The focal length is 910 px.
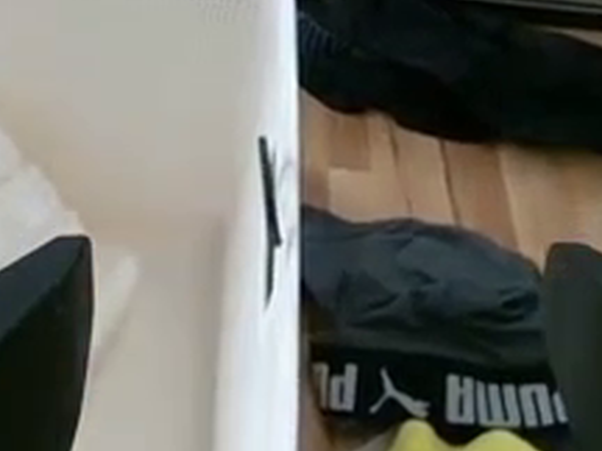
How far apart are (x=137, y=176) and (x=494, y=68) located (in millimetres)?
354

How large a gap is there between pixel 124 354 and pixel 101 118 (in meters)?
0.139

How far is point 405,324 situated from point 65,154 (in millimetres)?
230

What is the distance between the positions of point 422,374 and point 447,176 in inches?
8.84

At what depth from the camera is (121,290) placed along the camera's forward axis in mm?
513

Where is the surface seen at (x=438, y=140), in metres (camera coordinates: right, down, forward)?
(0.112, -0.071, 0.747)

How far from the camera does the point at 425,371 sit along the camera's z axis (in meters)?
0.535

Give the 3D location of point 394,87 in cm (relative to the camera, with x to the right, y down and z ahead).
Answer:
(7.6, -11.5, 74.8)

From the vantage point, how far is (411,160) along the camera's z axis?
723mm

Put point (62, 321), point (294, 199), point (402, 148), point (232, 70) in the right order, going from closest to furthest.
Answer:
point (62, 321), point (294, 199), point (232, 70), point (402, 148)

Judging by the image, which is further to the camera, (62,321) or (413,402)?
(413,402)

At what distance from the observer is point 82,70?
50.5cm

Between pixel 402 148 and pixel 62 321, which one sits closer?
pixel 62 321

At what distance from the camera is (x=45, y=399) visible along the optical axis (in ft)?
0.291

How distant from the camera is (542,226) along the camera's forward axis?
68.2 centimetres

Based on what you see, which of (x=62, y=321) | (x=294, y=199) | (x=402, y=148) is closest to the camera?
(x=62, y=321)

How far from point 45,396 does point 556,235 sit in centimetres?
62.2

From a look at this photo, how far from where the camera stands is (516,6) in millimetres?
846

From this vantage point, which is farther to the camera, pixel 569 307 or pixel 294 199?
pixel 294 199

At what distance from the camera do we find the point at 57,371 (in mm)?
91

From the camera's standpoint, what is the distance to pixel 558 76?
0.772 meters

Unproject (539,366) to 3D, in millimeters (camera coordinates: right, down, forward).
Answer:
(137, 81, 545)

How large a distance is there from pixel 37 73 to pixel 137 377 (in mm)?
184
